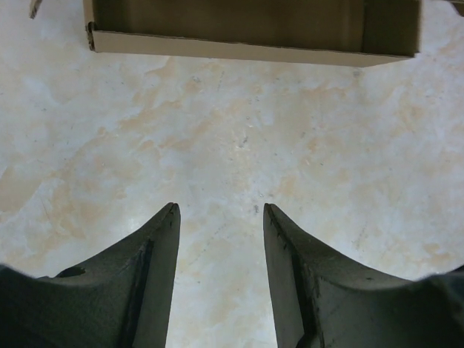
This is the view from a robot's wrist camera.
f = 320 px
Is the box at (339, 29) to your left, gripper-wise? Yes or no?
no
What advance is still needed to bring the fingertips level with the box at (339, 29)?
approx. 22.1 cm
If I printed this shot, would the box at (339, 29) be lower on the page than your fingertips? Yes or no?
no
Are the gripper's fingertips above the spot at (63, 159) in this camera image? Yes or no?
no
